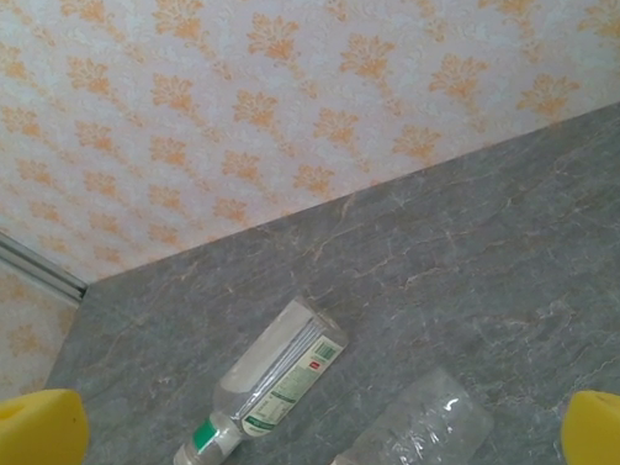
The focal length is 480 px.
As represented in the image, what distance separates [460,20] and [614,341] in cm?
30.2

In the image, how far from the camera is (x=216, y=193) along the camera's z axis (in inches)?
26.45

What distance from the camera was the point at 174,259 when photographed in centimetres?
77.5

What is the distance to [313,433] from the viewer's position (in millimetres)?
454

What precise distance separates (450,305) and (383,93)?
23.0cm

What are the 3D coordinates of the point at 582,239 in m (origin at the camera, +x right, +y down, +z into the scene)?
(0.238, 0.006, 0.412)

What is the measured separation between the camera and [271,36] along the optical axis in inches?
18.65

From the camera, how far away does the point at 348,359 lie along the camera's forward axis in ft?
1.574

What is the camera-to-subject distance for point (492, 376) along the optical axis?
1.278 ft

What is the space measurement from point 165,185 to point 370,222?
0.970 feet

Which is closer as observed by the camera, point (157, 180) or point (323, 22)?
point (323, 22)

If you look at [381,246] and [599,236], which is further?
[381,246]

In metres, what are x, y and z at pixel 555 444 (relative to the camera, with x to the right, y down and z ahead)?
(0.175, 0.152, 0.338)

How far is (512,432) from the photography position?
358 mm

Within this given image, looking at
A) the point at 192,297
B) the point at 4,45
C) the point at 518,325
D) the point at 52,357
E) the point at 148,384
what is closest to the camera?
the point at 518,325

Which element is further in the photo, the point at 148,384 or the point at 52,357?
the point at 52,357

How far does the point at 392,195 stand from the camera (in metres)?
0.578

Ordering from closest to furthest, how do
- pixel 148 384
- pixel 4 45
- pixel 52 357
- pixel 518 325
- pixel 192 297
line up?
pixel 518 325
pixel 4 45
pixel 148 384
pixel 192 297
pixel 52 357

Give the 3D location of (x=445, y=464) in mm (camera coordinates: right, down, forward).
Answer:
(103, 175, 360)

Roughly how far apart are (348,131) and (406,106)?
0.073 m

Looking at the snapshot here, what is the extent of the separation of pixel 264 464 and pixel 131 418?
23.6 centimetres

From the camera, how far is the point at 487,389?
38.7 cm

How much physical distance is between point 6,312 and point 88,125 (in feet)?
1.409
